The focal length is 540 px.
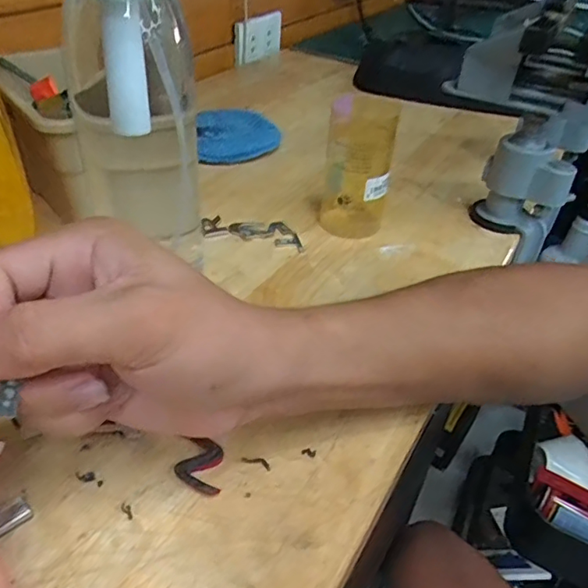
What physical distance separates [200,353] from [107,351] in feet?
0.104

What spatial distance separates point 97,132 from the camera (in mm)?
297

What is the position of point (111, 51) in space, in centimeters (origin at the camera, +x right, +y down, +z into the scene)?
(-9.2, -12.3, 27.6)

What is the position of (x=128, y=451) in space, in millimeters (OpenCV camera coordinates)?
(-83, 79, 267)

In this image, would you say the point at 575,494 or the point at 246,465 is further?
the point at 575,494

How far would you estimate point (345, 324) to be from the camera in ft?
0.803

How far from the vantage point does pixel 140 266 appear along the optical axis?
201 millimetres

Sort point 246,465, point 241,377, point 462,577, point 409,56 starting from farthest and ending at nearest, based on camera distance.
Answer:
point 409,56 → point 462,577 → point 246,465 → point 241,377

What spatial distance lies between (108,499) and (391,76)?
0.692 m

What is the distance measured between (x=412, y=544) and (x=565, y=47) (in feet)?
1.568

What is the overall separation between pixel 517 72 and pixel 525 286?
196 millimetres

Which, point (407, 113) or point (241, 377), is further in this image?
point (407, 113)

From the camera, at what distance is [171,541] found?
0.231m

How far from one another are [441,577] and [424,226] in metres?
0.342

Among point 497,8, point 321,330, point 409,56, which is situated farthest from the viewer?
point 497,8

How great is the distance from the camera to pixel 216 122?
0.600 meters

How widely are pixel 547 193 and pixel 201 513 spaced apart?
0.365 meters

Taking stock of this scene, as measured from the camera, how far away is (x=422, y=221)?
1.521 feet

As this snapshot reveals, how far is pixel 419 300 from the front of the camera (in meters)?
0.271

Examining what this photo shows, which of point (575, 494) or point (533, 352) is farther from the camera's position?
point (575, 494)

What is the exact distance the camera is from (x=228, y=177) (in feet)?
1.691

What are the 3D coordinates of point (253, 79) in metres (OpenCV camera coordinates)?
(-0.057, -0.302, 0.769)

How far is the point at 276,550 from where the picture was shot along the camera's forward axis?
0.233 m
